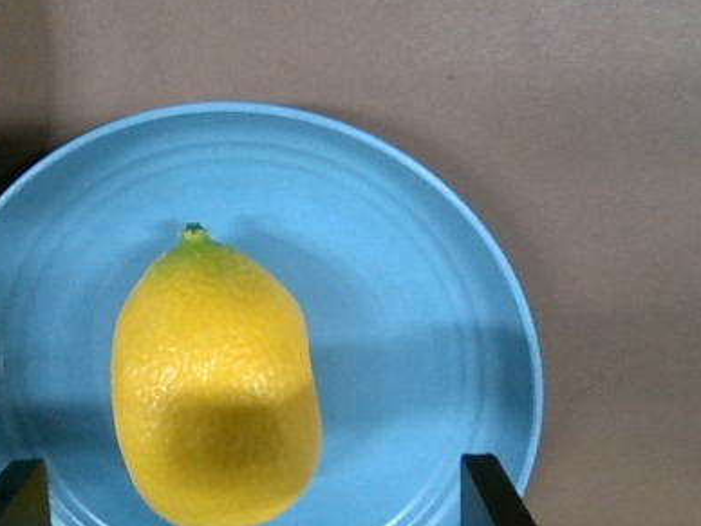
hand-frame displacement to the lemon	1.2 centimetres to the left, then 0.8 centimetres up, then 2.1 centimetres forward
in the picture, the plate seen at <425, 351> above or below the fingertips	above
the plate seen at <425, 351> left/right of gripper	right
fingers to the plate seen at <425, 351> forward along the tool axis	7.3 centimetres
